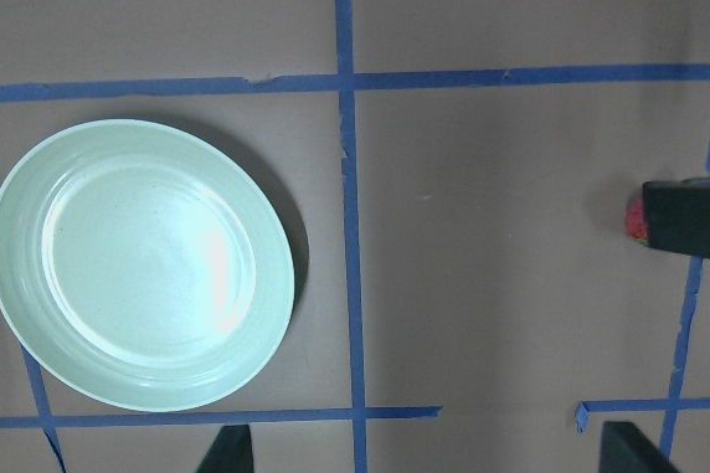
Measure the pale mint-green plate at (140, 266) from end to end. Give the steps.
Real size: about 19.6 cm
Endpoints: (29, 153), (252, 376)
Apparent size = sqrt((252 - 29)^2 + (376 - 153)^2) = 315 px
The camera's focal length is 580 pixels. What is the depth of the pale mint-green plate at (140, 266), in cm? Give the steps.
Distance = focal length * real size / apparent size = 580 * 19.6 / 315 = 36.1 cm
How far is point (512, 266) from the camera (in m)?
0.403
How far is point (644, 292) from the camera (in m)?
0.410
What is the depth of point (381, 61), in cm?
35.8
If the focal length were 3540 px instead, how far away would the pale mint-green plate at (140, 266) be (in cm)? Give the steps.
Distance = focal length * real size / apparent size = 3540 * 19.6 / 315 = 220.3 cm
